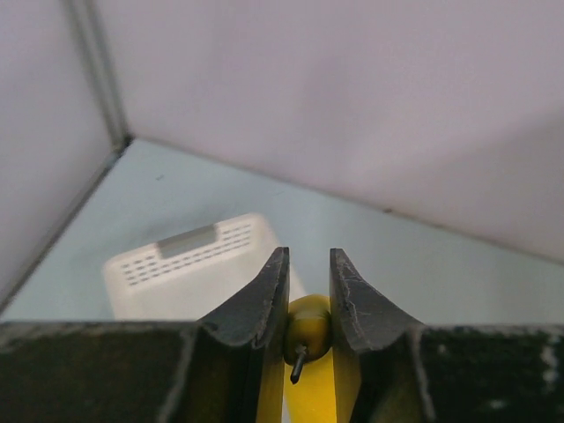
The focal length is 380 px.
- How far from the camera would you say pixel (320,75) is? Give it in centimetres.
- Around 50.8 cm.
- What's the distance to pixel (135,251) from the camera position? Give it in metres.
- Close to 0.497 m.
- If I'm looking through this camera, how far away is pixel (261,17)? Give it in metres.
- Its depth is about 0.469 m.
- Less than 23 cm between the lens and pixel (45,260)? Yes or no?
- no
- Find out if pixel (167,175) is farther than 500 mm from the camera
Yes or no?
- yes
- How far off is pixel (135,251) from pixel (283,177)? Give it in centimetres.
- About 28.7 cm, straight-line.
